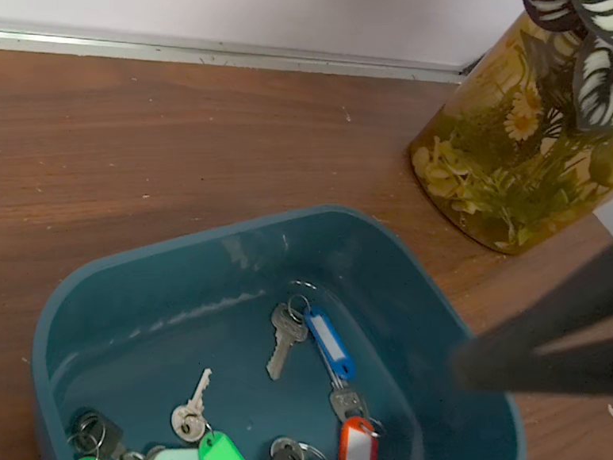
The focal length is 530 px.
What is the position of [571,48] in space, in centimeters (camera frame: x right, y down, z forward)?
(18.7, -12.9, 46.1)

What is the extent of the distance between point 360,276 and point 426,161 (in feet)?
0.662

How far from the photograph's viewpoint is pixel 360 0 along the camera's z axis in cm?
57.2

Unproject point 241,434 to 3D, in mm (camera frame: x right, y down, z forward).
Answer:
(-39, 104, 300)

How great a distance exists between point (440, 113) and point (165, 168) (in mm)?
291

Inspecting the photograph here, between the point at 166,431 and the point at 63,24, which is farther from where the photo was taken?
the point at 63,24

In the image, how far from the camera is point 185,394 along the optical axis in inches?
11.50

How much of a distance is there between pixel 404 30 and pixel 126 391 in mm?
520

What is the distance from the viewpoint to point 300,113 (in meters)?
0.517

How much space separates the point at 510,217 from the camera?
536 millimetres

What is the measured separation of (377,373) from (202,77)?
0.267 m

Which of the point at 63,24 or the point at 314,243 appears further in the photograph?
the point at 63,24

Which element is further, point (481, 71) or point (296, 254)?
point (481, 71)

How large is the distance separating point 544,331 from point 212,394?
0.170 metres

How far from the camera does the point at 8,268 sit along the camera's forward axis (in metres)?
0.271

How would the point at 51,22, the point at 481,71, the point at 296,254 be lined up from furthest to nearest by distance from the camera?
the point at 481,71
the point at 51,22
the point at 296,254

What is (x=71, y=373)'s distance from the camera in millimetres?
259

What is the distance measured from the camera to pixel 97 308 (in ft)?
0.853

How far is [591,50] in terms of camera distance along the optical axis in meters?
0.373

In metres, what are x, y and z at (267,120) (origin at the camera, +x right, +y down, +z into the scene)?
(-0.038, -0.091, 0.483)

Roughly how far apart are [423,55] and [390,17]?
103 millimetres

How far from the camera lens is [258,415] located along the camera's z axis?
31.2 cm

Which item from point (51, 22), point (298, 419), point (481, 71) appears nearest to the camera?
point (298, 419)
